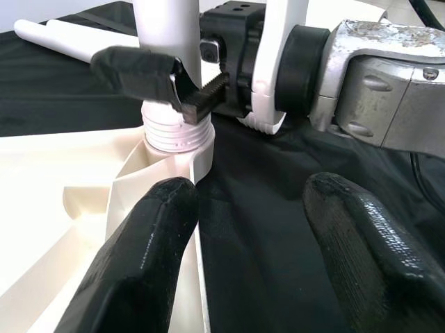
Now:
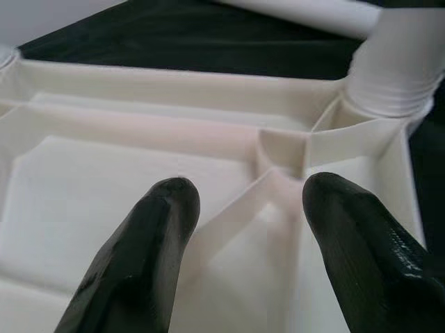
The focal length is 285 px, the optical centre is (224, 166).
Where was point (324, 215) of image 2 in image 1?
on the gripper
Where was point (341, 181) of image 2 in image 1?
on the gripper
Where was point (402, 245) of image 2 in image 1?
on the gripper
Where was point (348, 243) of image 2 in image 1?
on the gripper
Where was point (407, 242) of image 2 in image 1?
on the gripper
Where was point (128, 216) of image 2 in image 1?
on the gripper
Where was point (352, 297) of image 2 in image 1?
on the gripper
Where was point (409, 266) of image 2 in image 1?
on the gripper
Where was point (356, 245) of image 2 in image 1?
on the gripper
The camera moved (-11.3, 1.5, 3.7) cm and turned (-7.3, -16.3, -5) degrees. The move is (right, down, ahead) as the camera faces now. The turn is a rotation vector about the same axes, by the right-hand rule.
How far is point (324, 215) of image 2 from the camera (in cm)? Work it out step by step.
Same point in image 1: it moves with the camera, so can't triangulate
Depth by eye ≈ 8.6 cm
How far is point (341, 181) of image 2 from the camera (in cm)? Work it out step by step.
Same point in image 1: it moves with the camera, so can't triangulate
Depth by eye ≈ 8.7 cm
